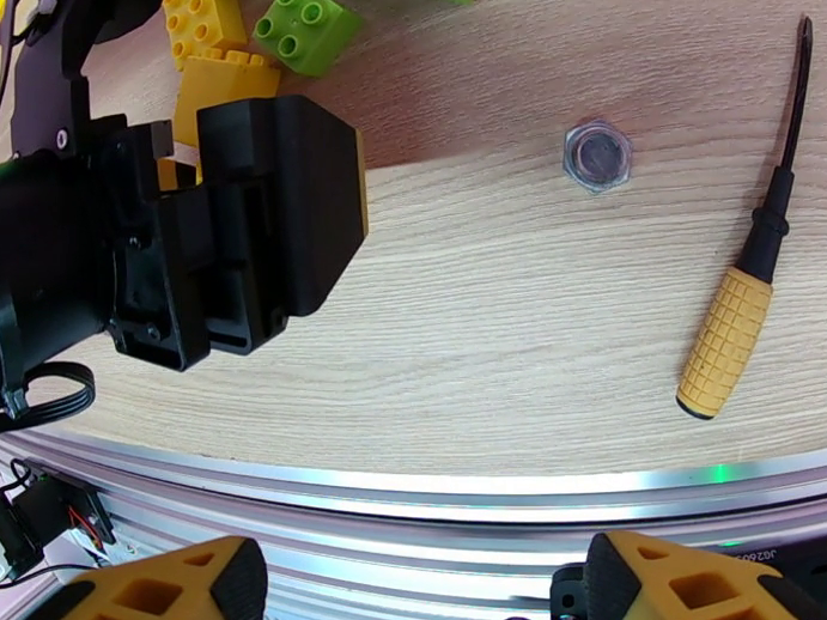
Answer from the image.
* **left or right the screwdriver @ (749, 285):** Right.
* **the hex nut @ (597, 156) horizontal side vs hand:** Right.
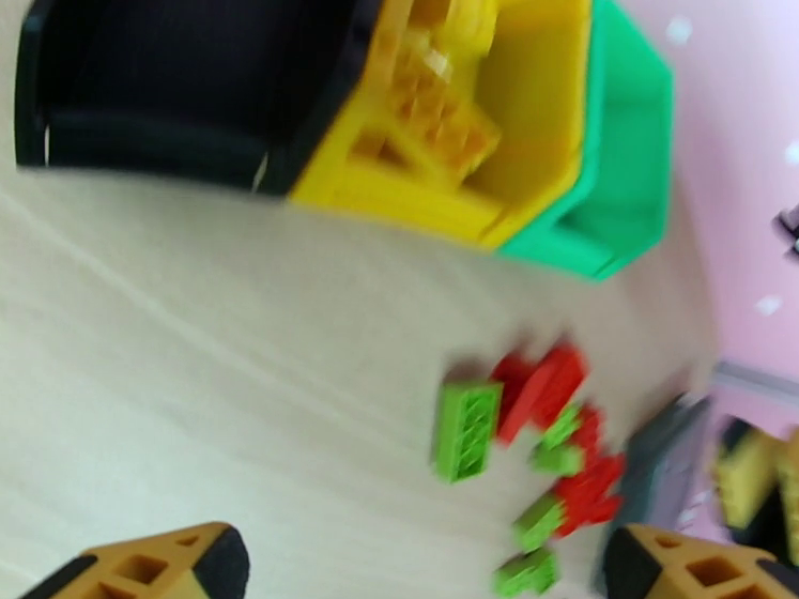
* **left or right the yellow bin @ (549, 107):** Right.
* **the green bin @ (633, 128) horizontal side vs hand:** Right.
